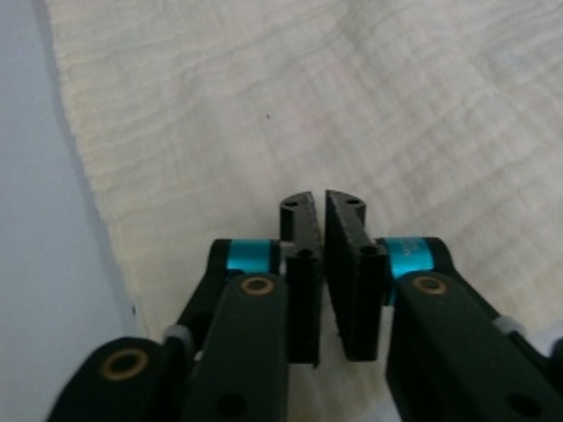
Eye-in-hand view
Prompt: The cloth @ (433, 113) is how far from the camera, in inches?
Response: 5.0 inches

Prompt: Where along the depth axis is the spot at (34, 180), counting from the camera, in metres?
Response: 0.123 metres

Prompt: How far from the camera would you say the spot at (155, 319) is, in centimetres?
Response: 10.2 centimetres

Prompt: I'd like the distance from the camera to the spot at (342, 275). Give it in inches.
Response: 3.2 inches

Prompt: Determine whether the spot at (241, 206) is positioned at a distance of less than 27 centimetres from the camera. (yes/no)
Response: Yes

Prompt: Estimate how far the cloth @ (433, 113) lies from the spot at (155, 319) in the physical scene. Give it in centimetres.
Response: 10.8 centimetres

